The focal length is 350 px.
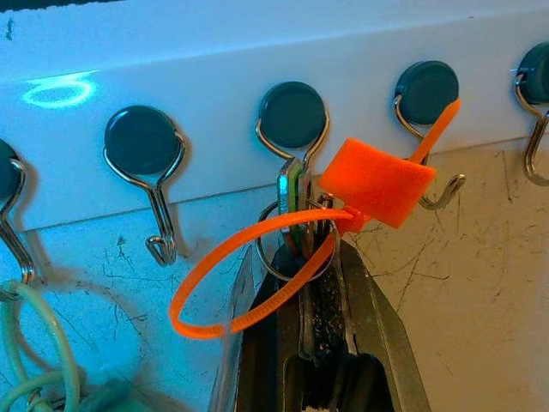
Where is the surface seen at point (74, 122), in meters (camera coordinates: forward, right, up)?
(0.101, -0.058, 0.023)

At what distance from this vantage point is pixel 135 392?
0.406 ft

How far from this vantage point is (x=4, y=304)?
0.112 metres

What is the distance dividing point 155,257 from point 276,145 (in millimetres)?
53

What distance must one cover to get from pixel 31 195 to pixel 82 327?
0.155 ft

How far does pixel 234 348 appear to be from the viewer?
0.070 meters

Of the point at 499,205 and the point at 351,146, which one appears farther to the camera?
the point at 499,205

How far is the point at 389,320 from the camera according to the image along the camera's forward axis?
0.073 m

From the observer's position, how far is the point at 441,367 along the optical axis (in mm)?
154

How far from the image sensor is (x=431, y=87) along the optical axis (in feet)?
0.367

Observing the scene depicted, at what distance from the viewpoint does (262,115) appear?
0.105 meters

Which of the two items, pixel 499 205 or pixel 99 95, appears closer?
pixel 99 95

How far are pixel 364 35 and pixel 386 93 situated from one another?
0.064ft

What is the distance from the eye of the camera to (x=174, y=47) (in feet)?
0.332

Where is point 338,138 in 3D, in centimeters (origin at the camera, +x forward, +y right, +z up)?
(11.4, 2.1, 2.1)

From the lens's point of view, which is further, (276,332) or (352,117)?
(352,117)

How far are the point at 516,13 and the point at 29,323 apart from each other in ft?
0.627
